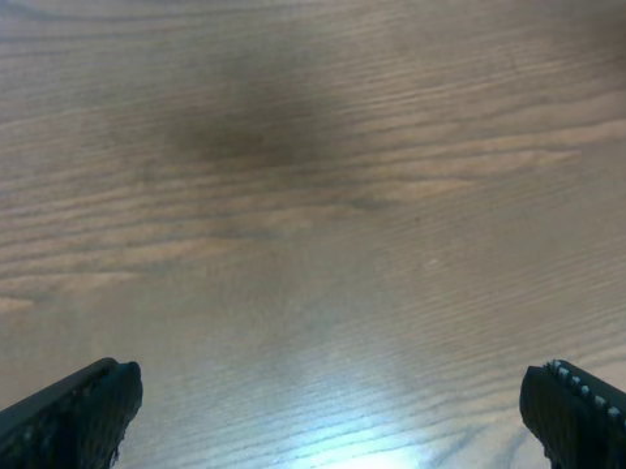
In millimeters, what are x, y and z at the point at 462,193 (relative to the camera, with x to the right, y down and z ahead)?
(123, -34, 342)

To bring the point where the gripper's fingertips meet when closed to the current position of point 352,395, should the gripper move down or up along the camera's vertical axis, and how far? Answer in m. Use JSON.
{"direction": "down", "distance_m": 0.084}

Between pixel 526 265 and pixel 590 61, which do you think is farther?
pixel 590 61

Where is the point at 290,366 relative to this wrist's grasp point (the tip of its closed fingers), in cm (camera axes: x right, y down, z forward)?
(-2.0, 6.2, 21.4)

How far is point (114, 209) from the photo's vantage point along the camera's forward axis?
1.067ft

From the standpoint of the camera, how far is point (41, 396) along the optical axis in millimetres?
76

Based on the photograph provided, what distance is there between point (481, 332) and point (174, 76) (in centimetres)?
31.9

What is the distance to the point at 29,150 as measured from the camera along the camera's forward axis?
331 mm

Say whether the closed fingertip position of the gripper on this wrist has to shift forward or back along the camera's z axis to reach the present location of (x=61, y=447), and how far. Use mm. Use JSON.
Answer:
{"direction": "back", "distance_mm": 19}

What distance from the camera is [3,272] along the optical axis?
1.025 ft

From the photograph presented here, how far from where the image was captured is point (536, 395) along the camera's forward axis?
9.7 centimetres

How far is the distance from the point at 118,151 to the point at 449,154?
0.264 metres

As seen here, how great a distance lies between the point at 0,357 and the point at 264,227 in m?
0.202

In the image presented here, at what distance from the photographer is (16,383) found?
0.299m

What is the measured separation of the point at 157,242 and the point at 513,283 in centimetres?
27.8

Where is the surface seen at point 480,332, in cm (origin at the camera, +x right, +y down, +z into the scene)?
(13.0, 7.6, 32.1)

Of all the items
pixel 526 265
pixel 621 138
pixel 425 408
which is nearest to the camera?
pixel 425 408

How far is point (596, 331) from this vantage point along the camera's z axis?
0.326m

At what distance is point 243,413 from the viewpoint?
302 millimetres

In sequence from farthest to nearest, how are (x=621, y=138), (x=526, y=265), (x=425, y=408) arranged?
(x=621, y=138) → (x=526, y=265) → (x=425, y=408)

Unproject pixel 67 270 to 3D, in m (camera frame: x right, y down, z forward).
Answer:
(-0.178, 0.026, 0.315)

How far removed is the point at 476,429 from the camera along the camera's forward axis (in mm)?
307

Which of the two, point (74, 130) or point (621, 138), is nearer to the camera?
point (74, 130)

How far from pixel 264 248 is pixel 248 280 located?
0.027 meters

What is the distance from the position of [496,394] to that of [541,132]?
22.3 centimetres

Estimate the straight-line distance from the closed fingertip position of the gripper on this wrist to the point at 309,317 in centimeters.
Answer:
22.4

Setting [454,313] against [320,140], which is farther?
[320,140]
